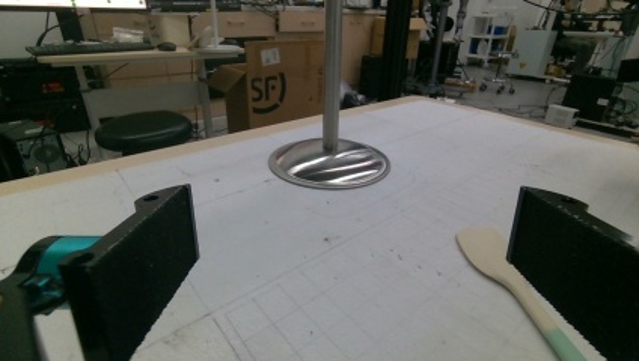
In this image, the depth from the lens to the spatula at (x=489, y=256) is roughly 25.5 cm.
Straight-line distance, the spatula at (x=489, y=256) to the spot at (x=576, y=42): 559.7 cm.
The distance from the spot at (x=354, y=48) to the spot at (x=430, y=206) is 336.9 cm.
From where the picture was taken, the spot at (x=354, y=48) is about 337.8 cm away.
